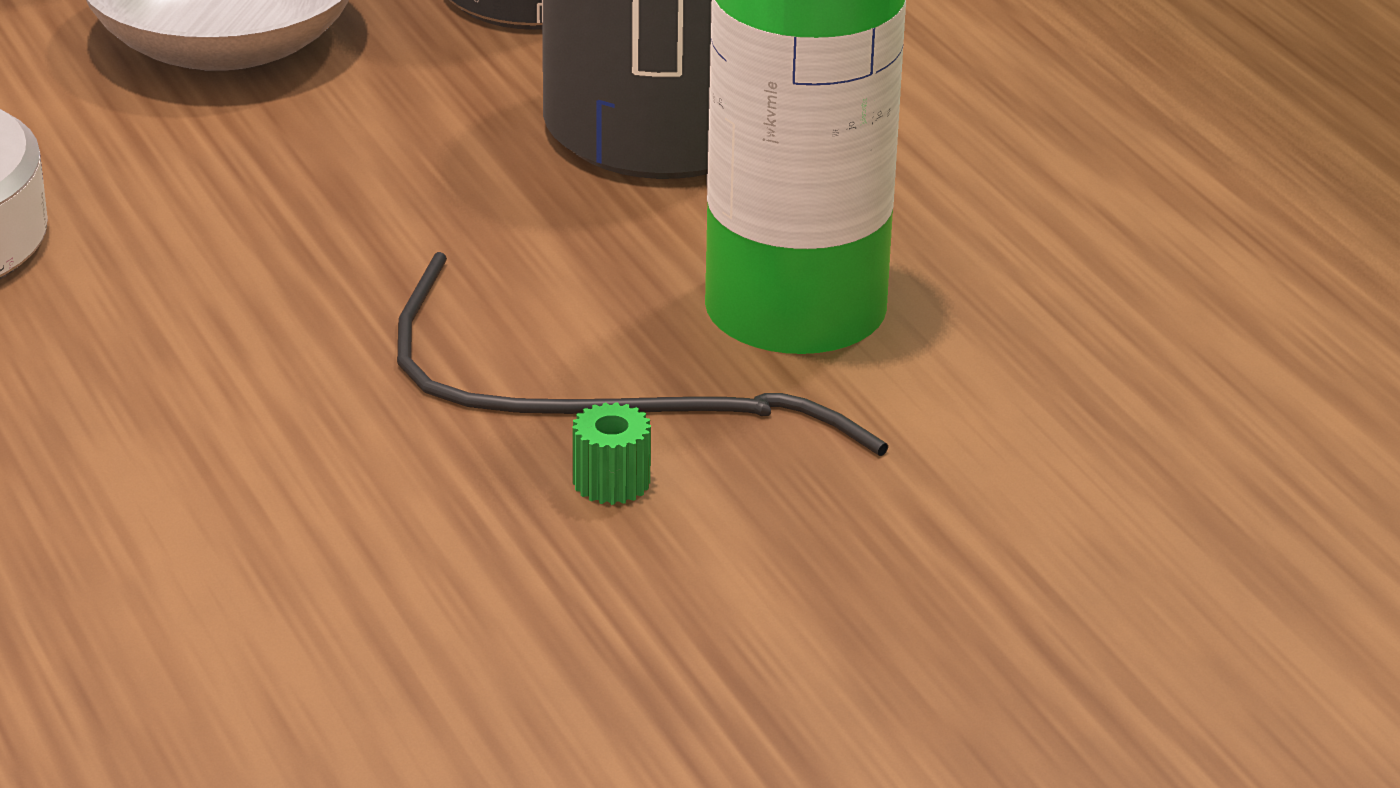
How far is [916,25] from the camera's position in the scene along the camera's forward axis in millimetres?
1229

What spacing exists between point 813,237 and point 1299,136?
9.27 inches

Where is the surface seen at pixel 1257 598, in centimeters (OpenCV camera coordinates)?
(16.2, 6.0, 94.4)

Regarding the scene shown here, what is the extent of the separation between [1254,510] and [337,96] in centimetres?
38.5

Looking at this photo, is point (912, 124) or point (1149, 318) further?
point (912, 124)

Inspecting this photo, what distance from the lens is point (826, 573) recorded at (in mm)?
950

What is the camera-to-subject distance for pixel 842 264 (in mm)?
1028

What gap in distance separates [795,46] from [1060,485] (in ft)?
0.511

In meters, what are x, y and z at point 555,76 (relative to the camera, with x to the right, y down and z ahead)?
(-0.050, -0.110, 1.128)

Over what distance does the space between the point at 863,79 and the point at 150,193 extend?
272mm

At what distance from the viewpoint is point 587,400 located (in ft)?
3.322

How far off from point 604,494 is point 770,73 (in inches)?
5.44

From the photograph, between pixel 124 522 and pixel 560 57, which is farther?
pixel 560 57

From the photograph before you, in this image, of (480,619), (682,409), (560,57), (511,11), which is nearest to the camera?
(480,619)

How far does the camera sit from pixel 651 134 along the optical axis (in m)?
1.116

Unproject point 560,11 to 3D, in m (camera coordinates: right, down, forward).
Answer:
(-0.048, -0.131, 1.110)

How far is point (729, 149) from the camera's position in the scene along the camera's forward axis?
39.94 inches

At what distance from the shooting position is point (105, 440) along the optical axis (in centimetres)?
99.8

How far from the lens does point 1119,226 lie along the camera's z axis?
1.112 meters

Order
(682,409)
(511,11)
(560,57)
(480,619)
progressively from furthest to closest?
(511,11), (560,57), (682,409), (480,619)

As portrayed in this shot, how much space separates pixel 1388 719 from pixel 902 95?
1.202ft

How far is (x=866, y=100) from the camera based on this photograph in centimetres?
99.8
